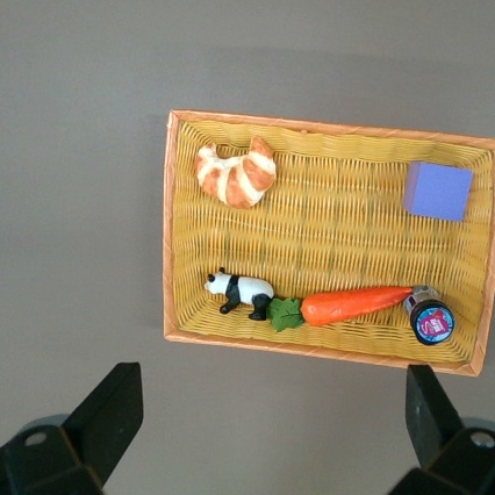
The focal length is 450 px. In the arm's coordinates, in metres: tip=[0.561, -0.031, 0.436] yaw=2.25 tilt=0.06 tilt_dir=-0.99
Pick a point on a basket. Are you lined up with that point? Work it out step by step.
Basket: at (330, 228)
Going straight down, the gripper lands at: (316, 241)
Offset right in the picture ~ 0.020 m
Offset up in the picture ~ 0.016 m
Picture right, in the arm's axes = (cos(yaw), sin(yaw)) = (cos(2.25), sin(2.25)) = (-0.628, 0.778)
Picture up, in the arm's axes = (-sin(yaw), cos(yaw)) = (-0.778, -0.628)
Move = offset right * picture right + offset up * picture up = 0.020 * (-0.628, 0.778) + 0.016 * (-0.778, -0.628) = (-0.025, 0.006) m
Target = tip + move = (0.561, -0.031) + (-0.025, 0.006) = (0.536, -0.025) m
Distance to move = sqrt((-0.025)**2 + 0.006**2) = 0.026 m
Lined up (within 0.02 m)? 0.026 >= 0.02, so no
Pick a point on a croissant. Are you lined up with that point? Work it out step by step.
Croissant: at (237, 180)
Going straight down, the gripper lands at: (316, 241)
Offset right in the picture ~ -0.092 m
Offset up in the picture ~ 0.081 m
Picture right, in the arm's axes = (cos(yaw), sin(yaw)) = (cos(2.25), sin(2.25)) = (-0.628, 0.778)
Picture up, in the arm's axes = (-sin(yaw), cos(yaw)) = (-0.778, -0.628)
Move = offset right * picture right + offset up * picture up = -0.092 * (-0.628, 0.778) + 0.081 * (-0.778, -0.628) = (-0.005, -0.122) m
Target = tip + move = (0.561, -0.031) + (-0.005, -0.122) = (0.556, -0.153) m
Distance to move = sqrt((-0.005)**2 + (-0.122)**2) = 0.122 m
Lined up (within 0.02 m)? 0.122 >= 0.02, so no
